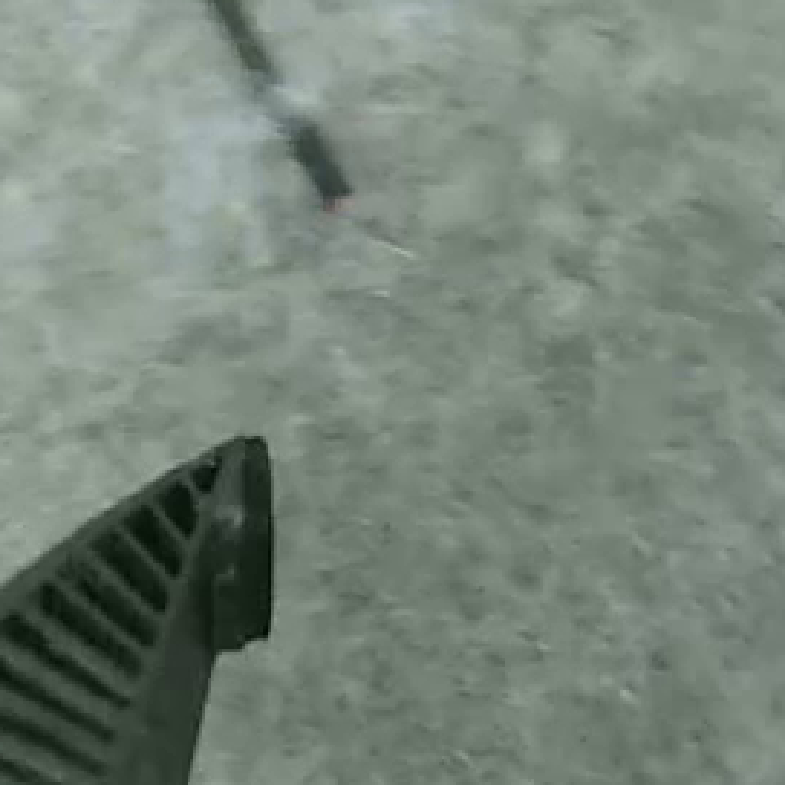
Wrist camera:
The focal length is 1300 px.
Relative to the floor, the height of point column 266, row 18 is 0 cm.
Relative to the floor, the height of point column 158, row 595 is 4 cm.
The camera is 15 cm above the floor.
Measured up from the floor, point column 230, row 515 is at 3 cm.
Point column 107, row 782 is 6 cm above the floor.
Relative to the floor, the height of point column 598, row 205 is 0 cm.
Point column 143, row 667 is 5 cm above the floor.
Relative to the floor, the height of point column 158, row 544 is 3 cm.
